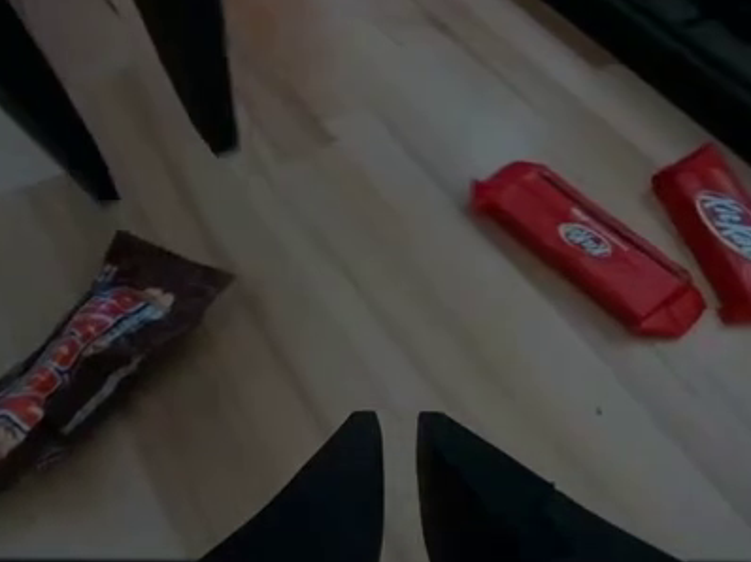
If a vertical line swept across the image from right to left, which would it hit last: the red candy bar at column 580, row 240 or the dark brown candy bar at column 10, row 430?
the dark brown candy bar
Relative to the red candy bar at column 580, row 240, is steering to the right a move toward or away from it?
toward
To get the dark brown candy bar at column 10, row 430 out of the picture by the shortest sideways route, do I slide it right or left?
left
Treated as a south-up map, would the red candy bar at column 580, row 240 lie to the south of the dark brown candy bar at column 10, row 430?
yes
